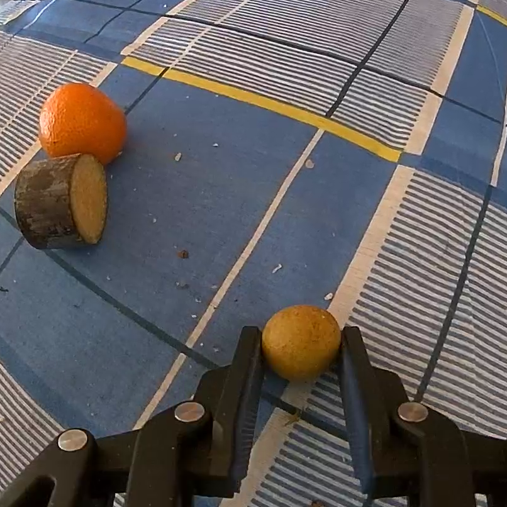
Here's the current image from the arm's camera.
What's the minimum gripper opening that fits around the small round yellow-brown fruit in metres?

0.023

Say the depth of the blue checked cloth. (in metres)

0.170

